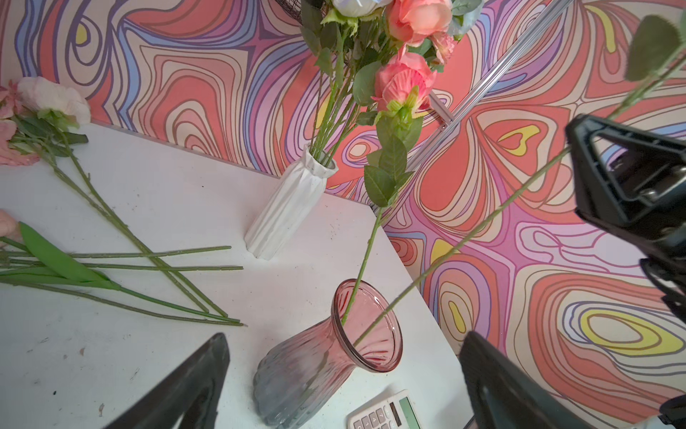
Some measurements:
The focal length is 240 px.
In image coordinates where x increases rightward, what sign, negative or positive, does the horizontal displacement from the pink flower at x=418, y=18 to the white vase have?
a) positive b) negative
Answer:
b
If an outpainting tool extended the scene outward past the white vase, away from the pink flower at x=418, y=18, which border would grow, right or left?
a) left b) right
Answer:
a
